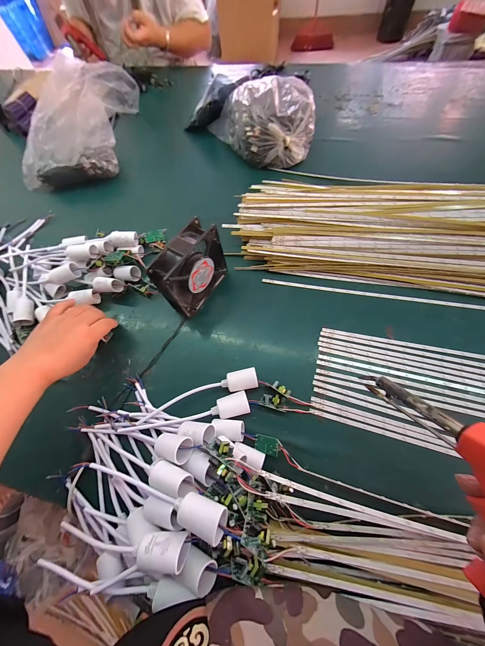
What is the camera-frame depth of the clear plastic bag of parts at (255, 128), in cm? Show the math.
Edges: (208, 127), (315, 127)
Actual size across the view: about 25.2 cm
Size in pixels = 315 - 208 = 107 px
Focal length: about 240 px
Distance from the camera = focal length * actual size / size in pixels = 240 * 25.2 / 107 = 56.5 cm
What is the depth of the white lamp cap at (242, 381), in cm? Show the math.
Edges: (221, 385), (257, 377)
Actual size across the view: about 5.5 cm
Size in pixels = sqrt((257 - 221)^2 + (385 - 377)^2) = 37 px
Distance from the camera = focal length * actual size / size in pixels = 240 * 5.5 / 37 = 35.7 cm
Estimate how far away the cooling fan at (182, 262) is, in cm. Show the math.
Edges: (216, 227), (160, 293)
Actual size across the view: about 14.2 cm
Size in pixels = sqrt((216 - 160)^2 + (293 - 227)^2) = 87 px
Distance from the camera = focal length * actual size / size in pixels = 240 * 14.2 / 87 = 39.2 cm
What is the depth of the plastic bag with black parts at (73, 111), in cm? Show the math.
Edges: (101, 62), (59, 187)
Actual size across the view: about 34.3 cm
Size in pixels = sqrt((101 - 59)^2 + (187 - 62)^2) = 132 px
Distance from the camera = focal length * actual size / size in pixels = 240 * 34.3 / 132 = 62.4 cm
